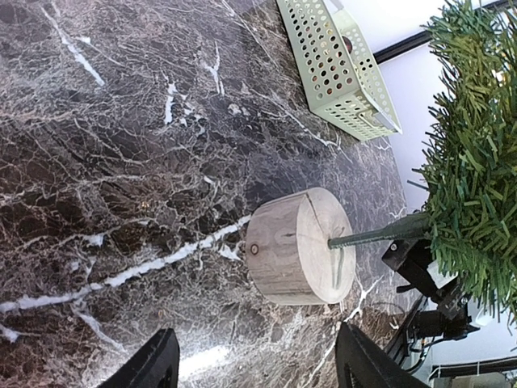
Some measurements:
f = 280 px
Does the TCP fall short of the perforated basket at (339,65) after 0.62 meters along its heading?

no

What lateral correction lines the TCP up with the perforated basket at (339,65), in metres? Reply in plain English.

Should be 0.110 meters to the right.

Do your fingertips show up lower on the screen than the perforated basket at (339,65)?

Yes.

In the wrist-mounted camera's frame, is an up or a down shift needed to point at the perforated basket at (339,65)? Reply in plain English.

Should be up.

